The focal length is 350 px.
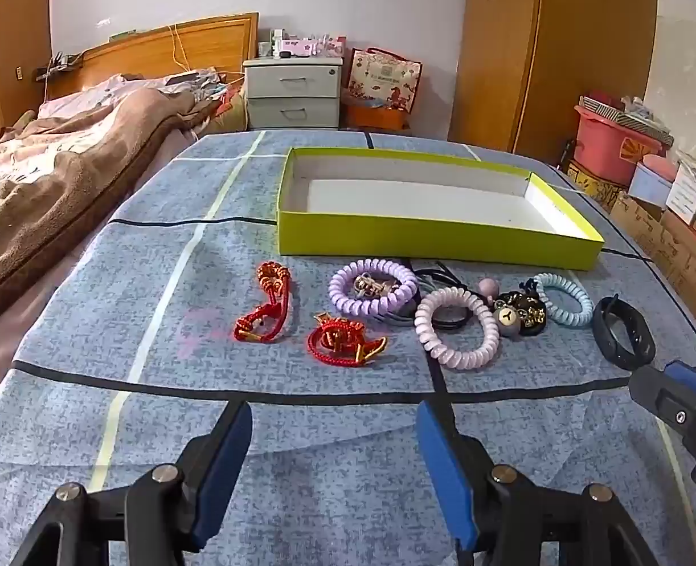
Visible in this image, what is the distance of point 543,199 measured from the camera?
342 millimetres

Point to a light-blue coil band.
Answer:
(563, 298)

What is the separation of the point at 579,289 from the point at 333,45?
64.67 inches

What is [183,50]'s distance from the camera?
1.385m

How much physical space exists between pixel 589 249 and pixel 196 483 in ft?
1.037

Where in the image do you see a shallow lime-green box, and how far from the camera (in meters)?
(429, 249), 0.245 meters

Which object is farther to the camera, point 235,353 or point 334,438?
point 235,353

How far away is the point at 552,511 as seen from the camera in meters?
0.060

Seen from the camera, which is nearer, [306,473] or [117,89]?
[306,473]

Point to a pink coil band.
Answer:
[458,326]

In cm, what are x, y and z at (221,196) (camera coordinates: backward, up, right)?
(-30.8, 8.2, -11.7)

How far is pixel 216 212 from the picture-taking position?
0.283 metres

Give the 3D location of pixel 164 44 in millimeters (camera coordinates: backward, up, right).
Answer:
(-1352, 1300, -940)

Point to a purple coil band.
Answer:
(373, 286)

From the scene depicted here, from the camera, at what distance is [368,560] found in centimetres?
9.8

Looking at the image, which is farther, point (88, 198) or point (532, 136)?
point (532, 136)

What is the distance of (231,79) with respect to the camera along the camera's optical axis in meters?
1.473

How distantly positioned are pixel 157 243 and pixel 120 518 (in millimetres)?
222

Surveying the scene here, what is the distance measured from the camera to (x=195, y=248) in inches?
9.34

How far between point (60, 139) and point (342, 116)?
1.234 meters

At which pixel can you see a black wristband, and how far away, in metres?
[623,332], 0.208 metres

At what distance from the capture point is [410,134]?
166.2 centimetres

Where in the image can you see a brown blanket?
(25,207)
